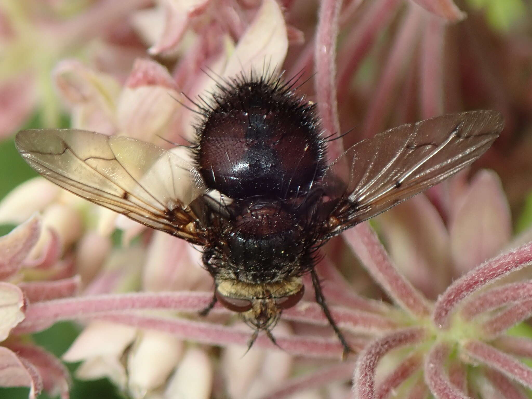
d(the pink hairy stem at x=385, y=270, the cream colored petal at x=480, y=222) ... 7 millimetres
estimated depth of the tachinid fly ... 44 millimetres
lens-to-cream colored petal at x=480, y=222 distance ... 52 millimetres
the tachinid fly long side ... 20 millimetres
